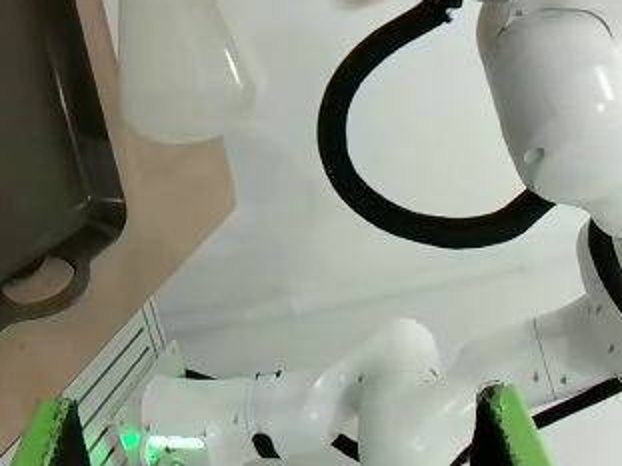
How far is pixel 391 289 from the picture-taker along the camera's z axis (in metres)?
1.917

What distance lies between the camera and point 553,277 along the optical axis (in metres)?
1.889

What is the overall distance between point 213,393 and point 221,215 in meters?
0.244

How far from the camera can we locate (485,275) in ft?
6.215

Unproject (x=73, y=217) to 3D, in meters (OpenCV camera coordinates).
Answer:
(-0.196, -0.012, 0.575)

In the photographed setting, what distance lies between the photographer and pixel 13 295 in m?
0.471

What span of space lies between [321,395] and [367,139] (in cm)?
93.4

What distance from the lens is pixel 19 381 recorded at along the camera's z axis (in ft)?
1.523

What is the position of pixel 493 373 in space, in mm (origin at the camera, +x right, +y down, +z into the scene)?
(222, 171, 854)

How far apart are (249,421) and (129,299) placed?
1.132ft

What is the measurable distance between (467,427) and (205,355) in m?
1.219

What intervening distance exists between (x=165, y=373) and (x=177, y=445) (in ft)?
0.496

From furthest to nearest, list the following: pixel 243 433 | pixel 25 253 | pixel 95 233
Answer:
pixel 243 433
pixel 95 233
pixel 25 253

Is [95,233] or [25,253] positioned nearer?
[25,253]

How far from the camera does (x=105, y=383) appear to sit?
0.879 meters

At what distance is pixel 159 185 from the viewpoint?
76.7 cm

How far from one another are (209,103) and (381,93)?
131.7cm

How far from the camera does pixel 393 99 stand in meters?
1.713

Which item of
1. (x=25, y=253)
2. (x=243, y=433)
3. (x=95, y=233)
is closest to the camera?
(x=25, y=253)

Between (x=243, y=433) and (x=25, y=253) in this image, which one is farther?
(x=243, y=433)

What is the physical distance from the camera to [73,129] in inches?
23.39

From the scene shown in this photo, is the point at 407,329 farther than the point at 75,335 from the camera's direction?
Yes

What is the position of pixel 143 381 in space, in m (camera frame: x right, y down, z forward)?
(-0.232, 0.209, 0.982)
